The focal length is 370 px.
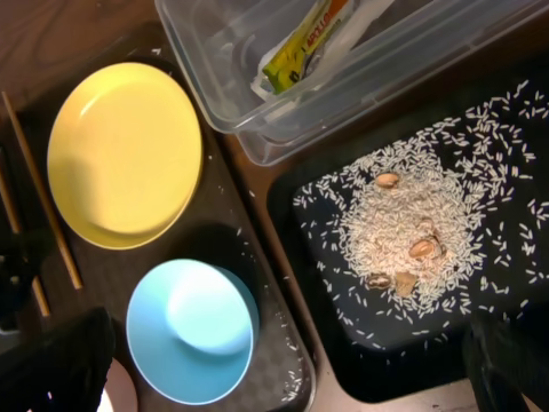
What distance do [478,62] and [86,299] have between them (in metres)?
0.435

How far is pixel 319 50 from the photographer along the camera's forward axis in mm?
291

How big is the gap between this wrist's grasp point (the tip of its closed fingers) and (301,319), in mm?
241

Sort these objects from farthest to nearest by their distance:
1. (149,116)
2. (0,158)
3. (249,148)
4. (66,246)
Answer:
(0,158) → (66,246) → (149,116) → (249,148)

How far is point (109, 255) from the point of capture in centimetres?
39.3

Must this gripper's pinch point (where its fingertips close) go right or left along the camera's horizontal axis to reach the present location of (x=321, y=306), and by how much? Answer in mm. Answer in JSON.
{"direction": "right", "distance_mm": 38}

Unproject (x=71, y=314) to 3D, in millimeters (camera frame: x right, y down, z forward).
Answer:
(-220, 117, 407)

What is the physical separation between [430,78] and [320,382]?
271mm

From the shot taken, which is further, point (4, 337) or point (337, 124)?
point (4, 337)

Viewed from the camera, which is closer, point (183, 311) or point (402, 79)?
point (402, 79)

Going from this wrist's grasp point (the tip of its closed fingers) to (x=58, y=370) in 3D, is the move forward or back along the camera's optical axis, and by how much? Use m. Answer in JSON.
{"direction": "back", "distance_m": 0.020}

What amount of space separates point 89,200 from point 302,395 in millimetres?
290

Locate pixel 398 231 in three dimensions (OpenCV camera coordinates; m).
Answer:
(0.101, 0.021, 0.298)

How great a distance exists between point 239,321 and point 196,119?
0.192 metres

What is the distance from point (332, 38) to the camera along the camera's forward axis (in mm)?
288

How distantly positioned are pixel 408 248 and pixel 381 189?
5.3 centimetres

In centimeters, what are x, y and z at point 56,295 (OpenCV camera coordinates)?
(-24.0, 9.9, 41.4)

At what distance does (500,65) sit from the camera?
0.280m

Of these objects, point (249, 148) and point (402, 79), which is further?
point (249, 148)

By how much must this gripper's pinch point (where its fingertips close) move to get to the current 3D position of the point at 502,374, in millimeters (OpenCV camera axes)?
(45, 1, -20)

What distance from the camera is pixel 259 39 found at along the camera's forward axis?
344 millimetres

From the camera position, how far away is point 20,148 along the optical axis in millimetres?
436

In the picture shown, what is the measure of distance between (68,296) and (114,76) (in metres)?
0.242

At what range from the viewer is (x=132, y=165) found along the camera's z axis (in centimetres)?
38.5

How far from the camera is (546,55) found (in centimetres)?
26.8

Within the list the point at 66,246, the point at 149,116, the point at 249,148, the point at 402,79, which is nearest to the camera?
the point at 402,79

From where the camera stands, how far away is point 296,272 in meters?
0.315
